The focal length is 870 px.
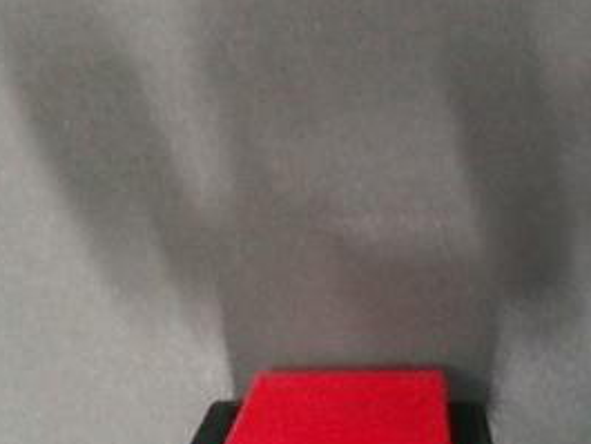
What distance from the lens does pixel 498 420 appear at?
0.532 ft

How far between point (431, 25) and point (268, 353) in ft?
0.22

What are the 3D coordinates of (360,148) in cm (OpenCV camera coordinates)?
(1.1, -1.2, 14.4)

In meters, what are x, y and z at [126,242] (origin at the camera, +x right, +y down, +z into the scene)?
(-0.029, 0.003, 0.156)

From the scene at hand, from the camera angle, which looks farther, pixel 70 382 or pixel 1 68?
pixel 70 382

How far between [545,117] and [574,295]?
1.32 inches

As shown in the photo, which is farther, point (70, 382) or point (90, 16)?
point (70, 382)

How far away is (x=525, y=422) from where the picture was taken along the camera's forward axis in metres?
0.16

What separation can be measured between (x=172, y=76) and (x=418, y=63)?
0.132 feet

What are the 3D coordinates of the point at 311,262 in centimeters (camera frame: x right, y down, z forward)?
(0.3, 0.7, 15.3)

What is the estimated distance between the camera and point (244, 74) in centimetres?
14.2

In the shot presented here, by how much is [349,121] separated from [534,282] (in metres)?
0.04

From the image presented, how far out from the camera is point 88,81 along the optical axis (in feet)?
0.48

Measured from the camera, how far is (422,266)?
0.15m

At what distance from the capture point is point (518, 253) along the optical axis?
14.8 cm

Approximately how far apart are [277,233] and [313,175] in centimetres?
1.3

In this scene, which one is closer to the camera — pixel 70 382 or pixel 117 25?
pixel 117 25

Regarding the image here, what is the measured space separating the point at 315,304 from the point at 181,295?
24 mm

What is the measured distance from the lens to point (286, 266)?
0.15 m

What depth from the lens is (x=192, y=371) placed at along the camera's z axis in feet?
0.54

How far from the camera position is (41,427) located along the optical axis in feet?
0.57
